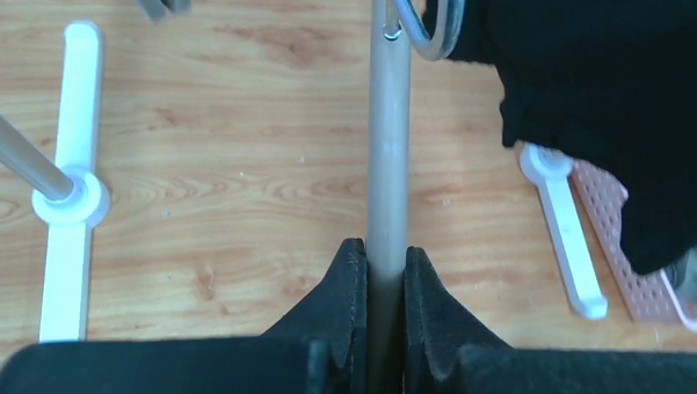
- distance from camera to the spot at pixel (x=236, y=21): 58.8cm.
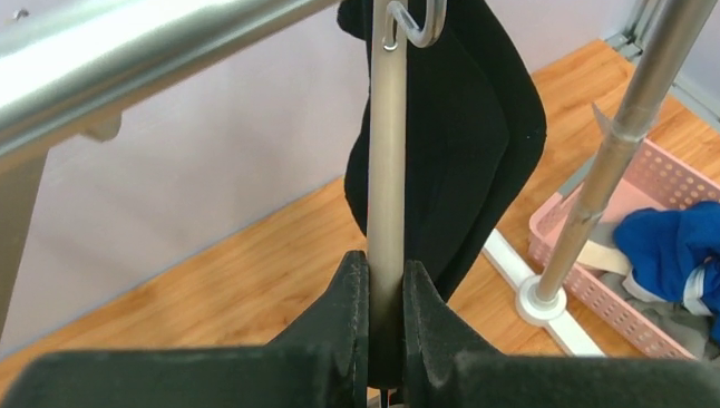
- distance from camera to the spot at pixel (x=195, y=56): 8.9cm.
